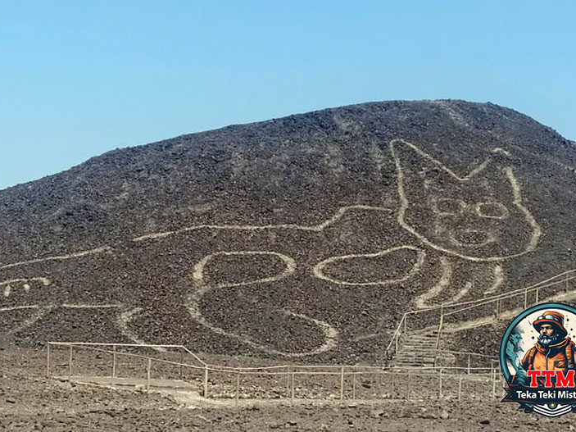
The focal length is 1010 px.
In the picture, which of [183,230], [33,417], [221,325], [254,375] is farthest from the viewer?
[183,230]

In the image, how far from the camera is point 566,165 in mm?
49061

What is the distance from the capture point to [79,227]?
43.1 metres

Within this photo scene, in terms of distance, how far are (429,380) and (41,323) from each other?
47.4 feet

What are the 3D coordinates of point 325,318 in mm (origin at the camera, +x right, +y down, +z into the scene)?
(1335, 3626, 35622)

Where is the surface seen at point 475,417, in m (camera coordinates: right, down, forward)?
(3.84, 4.12, 20.58)

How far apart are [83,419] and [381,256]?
23024 millimetres

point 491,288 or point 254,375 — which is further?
point 491,288

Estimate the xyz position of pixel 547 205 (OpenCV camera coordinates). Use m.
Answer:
(11.36, -0.47, 43.97)

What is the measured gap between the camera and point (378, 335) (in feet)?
114

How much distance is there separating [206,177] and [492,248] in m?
13.6

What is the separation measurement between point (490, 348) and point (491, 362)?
136cm

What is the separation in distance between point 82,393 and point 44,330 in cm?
1337

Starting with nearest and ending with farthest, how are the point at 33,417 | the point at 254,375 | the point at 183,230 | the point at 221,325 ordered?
the point at 33,417 → the point at 254,375 → the point at 221,325 → the point at 183,230

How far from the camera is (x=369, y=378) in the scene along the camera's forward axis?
97.9ft

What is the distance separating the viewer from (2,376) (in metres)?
24.9

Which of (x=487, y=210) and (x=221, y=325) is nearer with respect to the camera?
(x=221, y=325)

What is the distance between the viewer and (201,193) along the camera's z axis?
147 ft

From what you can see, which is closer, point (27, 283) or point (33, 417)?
point (33, 417)

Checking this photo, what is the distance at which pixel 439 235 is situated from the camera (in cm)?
4155

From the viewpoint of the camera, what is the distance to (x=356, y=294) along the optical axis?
122 ft

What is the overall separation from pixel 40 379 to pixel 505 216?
24103 millimetres

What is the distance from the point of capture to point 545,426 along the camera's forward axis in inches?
769
